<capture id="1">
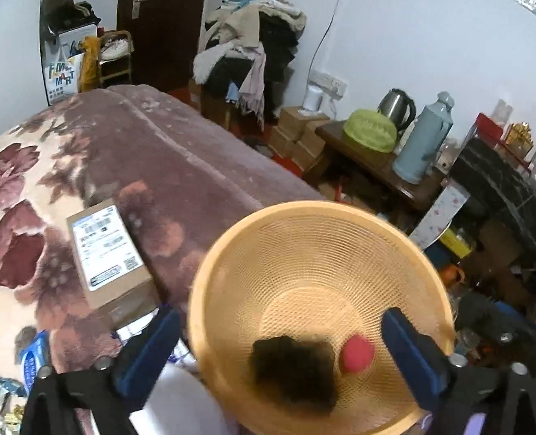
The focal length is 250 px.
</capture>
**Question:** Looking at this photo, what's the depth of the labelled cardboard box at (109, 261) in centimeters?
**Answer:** about 26.0 cm

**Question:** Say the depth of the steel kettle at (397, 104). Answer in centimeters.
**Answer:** about 100.9 cm

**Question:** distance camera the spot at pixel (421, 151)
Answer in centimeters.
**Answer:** about 74.0 cm

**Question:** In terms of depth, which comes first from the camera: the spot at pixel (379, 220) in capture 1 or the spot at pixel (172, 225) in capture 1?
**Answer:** the spot at pixel (379, 220) in capture 1

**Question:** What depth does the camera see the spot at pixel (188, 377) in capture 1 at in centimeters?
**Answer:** about 13.9 cm

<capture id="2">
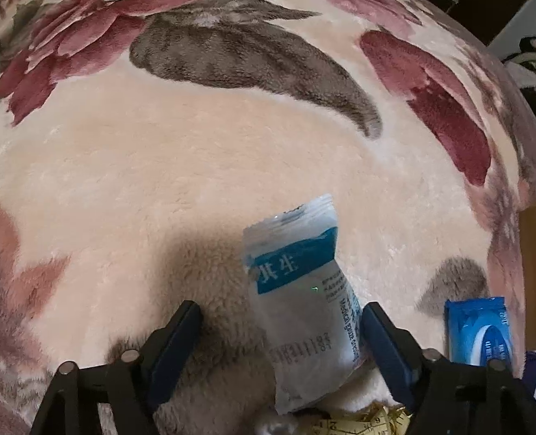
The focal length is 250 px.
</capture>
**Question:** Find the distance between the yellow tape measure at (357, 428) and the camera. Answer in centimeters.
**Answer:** about 9.2 cm

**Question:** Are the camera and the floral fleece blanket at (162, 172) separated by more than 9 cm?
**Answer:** yes

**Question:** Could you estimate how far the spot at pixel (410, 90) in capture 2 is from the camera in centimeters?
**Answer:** about 20.1 cm

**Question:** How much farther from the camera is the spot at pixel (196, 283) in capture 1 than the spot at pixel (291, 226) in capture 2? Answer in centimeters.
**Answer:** 12.3 cm

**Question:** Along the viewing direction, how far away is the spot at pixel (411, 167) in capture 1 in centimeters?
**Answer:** about 79.4 cm

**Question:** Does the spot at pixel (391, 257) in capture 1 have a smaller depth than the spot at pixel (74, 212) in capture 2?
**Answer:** no

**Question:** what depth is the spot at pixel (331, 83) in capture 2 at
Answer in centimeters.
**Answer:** about 18.2 cm

